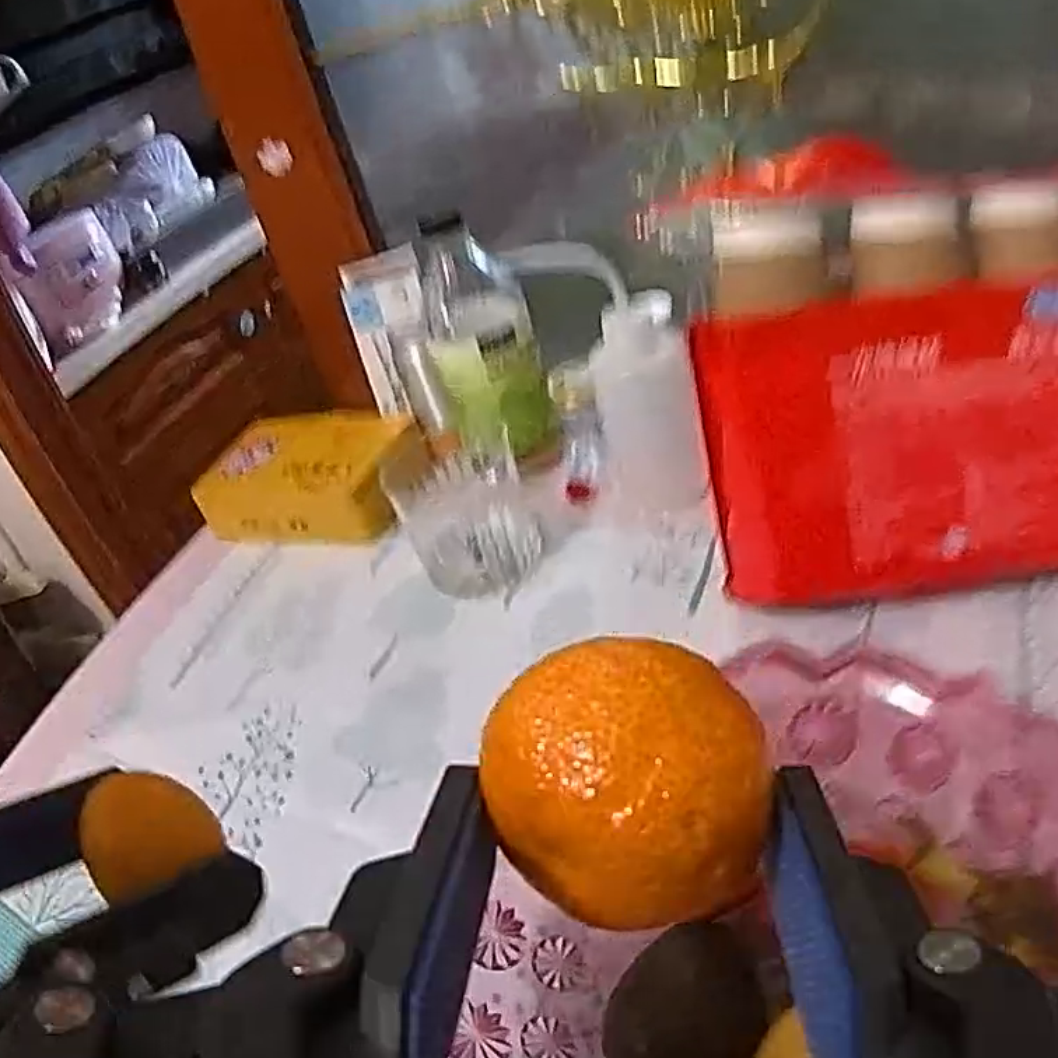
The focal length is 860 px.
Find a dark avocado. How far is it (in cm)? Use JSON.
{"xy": [682, 1025], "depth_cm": 25.7}
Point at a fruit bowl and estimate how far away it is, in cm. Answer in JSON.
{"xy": [955, 785], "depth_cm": 31.8}
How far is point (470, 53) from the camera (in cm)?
53.2
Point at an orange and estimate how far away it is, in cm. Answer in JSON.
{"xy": [627, 773], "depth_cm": 10.3}
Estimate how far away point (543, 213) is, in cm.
60.6
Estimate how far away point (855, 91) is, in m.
0.46
